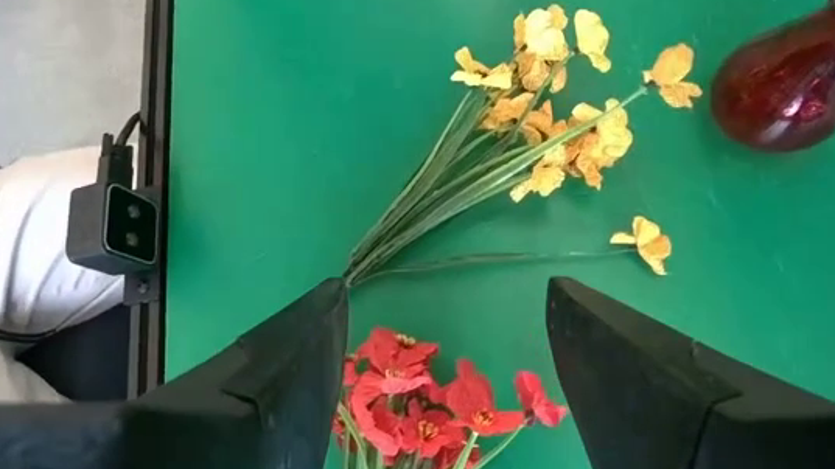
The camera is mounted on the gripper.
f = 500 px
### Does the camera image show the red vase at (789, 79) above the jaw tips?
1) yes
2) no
1

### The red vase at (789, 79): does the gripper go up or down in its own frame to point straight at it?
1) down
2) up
2

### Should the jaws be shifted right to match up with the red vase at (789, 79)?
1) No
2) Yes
2

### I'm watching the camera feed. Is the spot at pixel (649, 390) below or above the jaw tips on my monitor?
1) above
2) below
2

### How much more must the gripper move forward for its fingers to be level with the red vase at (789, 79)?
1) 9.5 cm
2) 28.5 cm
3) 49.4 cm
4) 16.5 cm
4

